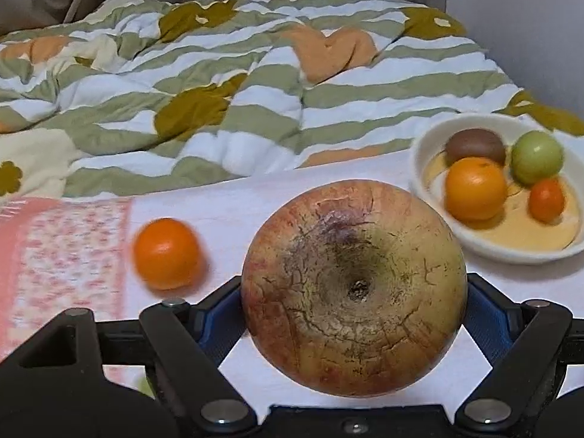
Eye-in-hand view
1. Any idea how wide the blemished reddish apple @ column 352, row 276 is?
approximately 65 millimeters
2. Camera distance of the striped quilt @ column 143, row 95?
approximately 793 millimeters
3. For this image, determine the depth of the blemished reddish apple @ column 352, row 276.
approximately 120 millimeters
